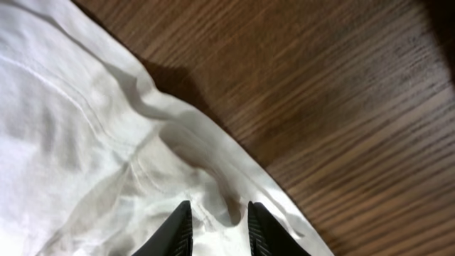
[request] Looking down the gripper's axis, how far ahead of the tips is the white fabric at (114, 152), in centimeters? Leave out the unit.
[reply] 2.4
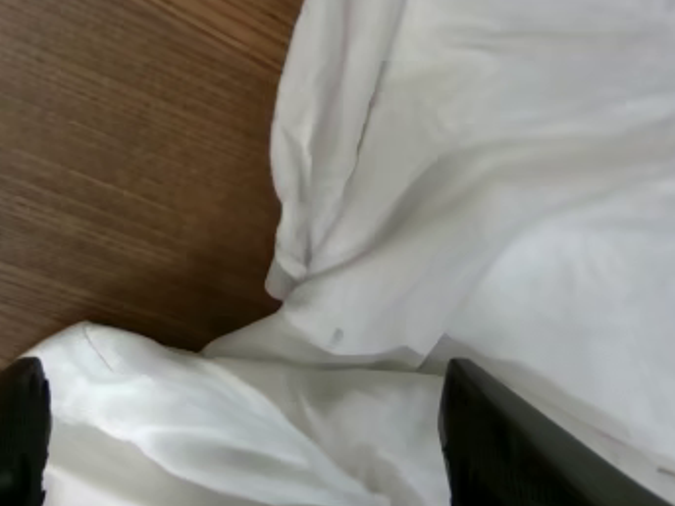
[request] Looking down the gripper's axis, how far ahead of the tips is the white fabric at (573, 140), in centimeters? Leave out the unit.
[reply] 14.0
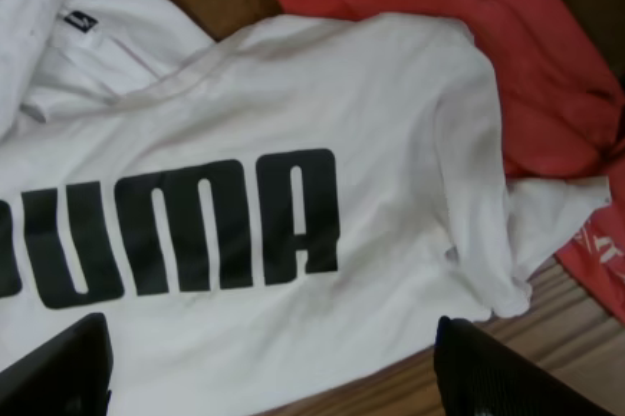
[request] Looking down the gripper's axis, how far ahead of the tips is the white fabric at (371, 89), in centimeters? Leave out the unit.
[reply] 19.9
